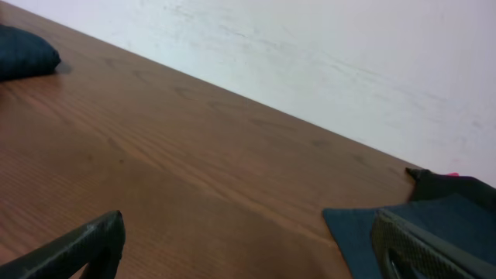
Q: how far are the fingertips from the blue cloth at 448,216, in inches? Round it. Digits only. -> 17
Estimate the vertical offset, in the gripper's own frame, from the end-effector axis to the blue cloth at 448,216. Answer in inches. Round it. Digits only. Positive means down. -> 8
